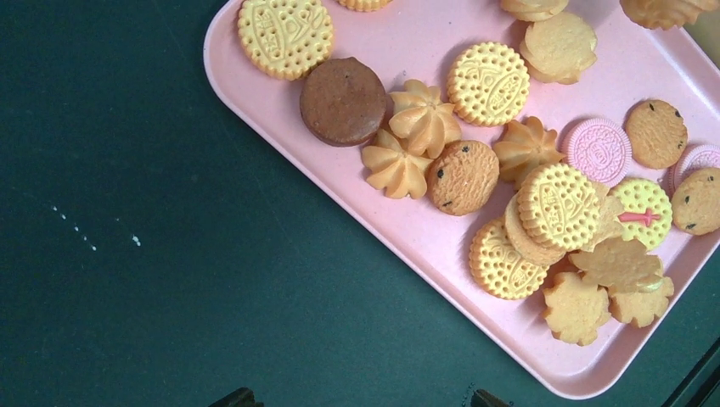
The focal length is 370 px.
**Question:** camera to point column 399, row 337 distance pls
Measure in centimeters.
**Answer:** 21.3

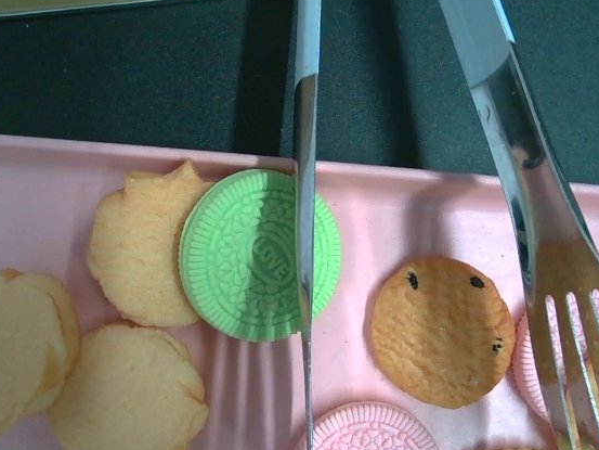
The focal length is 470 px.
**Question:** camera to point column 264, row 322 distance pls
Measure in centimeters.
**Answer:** 11.7

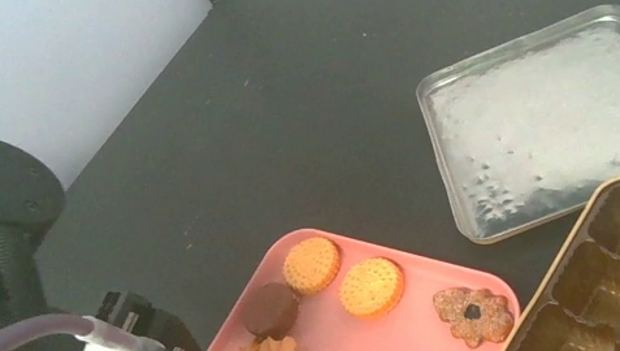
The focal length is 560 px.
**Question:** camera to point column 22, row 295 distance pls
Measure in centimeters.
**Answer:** 26.3

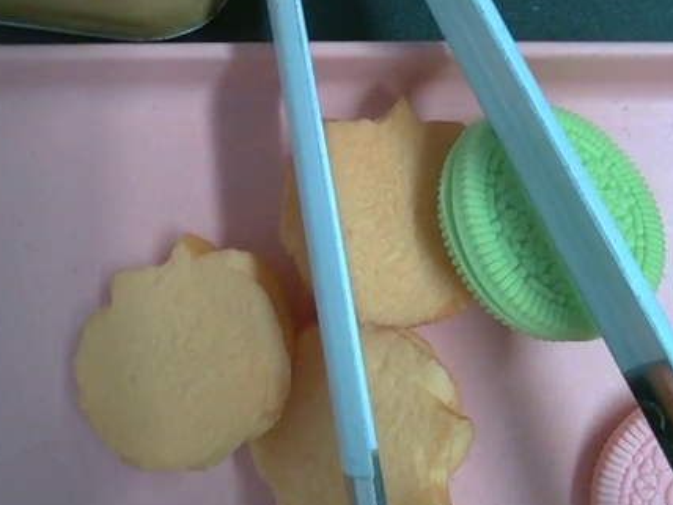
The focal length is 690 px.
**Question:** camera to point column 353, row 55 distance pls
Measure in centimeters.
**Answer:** 12.6

